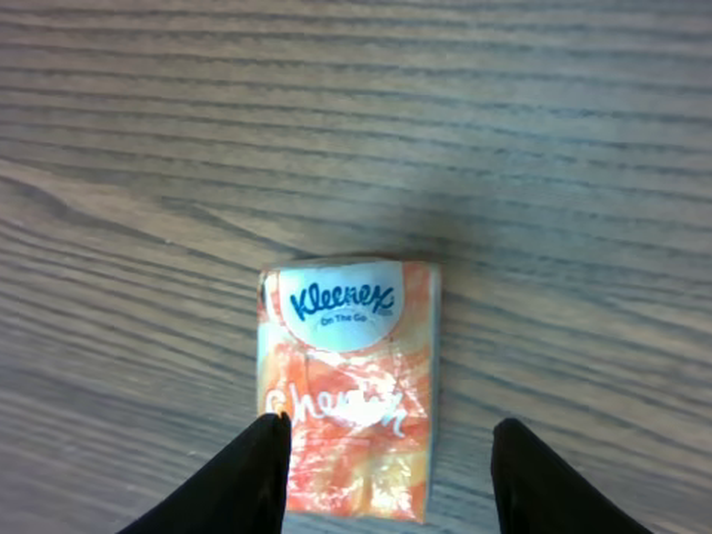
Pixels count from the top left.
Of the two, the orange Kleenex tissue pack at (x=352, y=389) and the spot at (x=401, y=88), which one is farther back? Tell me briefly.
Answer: Looks like the spot at (x=401, y=88).
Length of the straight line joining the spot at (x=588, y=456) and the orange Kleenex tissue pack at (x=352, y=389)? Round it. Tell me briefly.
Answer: approx 3 in
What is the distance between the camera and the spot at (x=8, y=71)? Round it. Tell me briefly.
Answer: About 7 in from the camera.
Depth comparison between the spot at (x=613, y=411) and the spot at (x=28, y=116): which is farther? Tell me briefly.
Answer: The spot at (x=28, y=116), I'd say.
